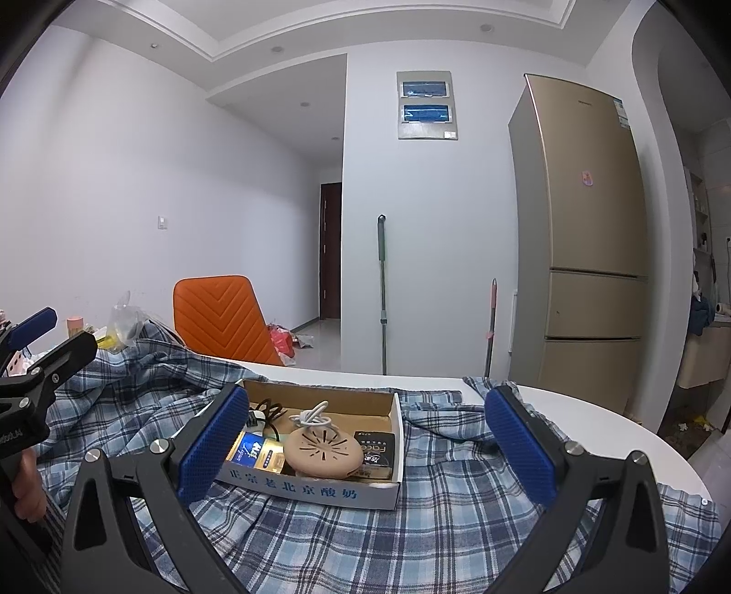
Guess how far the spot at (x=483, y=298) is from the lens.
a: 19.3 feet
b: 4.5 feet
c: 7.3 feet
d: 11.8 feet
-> b
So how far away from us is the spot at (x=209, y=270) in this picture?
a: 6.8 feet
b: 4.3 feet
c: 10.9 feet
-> a
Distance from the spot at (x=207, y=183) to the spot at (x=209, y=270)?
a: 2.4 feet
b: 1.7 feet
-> a
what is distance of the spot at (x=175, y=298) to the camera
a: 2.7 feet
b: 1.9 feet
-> a
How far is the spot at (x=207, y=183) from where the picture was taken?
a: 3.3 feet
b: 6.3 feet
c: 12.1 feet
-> b
